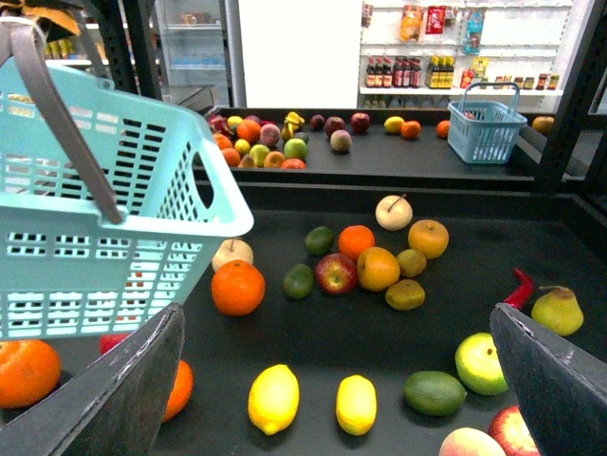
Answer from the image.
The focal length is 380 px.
Find the distance between the red chilli seen at (524, 287) and the spot at (344, 317). (in mm) A rough figure will do. Answer in JSON.
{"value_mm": 368}
Note to self: check how much farther the red chilli seen at (524, 287) is from the camera than the pear seen at (558, 309). (in mm) A rough figure will do. Answer in JSON.
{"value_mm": 109}
Looking at this photo, what's the depth of the spot at (351, 152) in mm? A rough figure will do. Answer in JSON.
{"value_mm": 1525}
i need the depth for the spot at (502, 108)
(in mm) A rough figure will do. Answer in JSON.
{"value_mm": 1547}
dist the spot at (351, 152) to the pear seen at (558, 309) in mm? A rough figure will do. Answer in JSON.
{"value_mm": 1026}
Quick check: how far is the spot at (104, 301) from the spot at (288, 353) in mm? A rough figure will do. Answer in JSON.
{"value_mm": 329}
Taking the spot at (104, 301) as the reference, how far behind it is the spot at (283, 174) in depth in mm? A rough figure will do. Answer in JSON.
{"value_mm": 775}
